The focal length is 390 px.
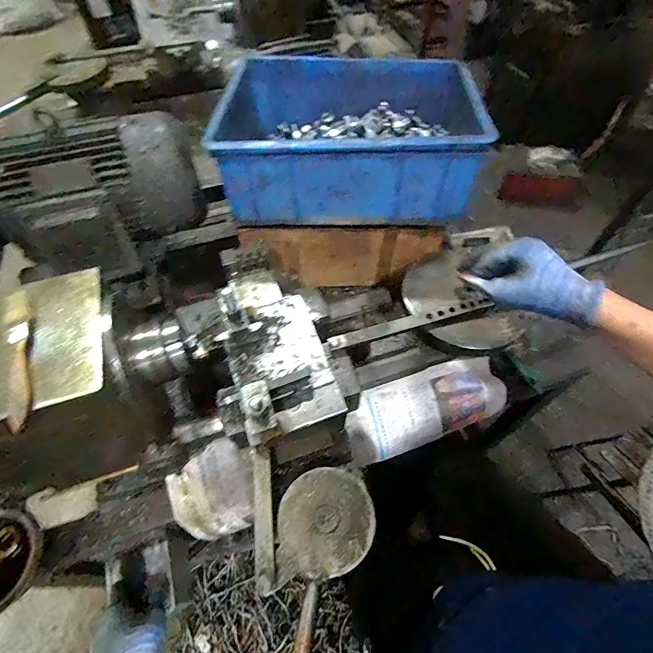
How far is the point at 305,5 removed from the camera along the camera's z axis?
1021 millimetres

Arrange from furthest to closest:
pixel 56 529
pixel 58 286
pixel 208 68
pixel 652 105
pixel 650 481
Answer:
pixel 652 105 → pixel 208 68 → pixel 650 481 → pixel 56 529 → pixel 58 286

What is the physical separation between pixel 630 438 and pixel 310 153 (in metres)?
0.743

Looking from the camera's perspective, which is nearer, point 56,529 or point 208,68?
point 56,529

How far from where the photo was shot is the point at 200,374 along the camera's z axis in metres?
0.571

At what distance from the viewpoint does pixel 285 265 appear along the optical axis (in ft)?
2.383

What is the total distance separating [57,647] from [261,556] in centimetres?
115.1

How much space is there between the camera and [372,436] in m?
0.604

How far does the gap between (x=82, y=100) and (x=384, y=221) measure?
1020 millimetres

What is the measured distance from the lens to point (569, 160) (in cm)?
194.3

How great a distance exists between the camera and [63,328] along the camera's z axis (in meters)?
0.383

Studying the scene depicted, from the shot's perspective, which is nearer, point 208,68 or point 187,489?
point 187,489

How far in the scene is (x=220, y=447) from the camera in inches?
22.81

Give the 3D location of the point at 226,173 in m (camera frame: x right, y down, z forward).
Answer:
(-0.147, -0.226, 0.569)

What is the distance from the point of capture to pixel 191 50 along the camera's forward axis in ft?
3.306

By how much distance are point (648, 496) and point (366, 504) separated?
1.762ft

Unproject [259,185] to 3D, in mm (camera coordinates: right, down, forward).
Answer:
(-101, -212, 578)

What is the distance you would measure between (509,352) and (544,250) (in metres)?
0.328

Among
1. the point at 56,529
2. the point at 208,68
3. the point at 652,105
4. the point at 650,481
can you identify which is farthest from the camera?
the point at 652,105

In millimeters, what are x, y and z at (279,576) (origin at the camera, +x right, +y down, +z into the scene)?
(-46, 243, 375)

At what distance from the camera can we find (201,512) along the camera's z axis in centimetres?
56.5

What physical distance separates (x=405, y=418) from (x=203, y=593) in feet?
2.888

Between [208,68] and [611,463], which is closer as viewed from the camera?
[611,463]
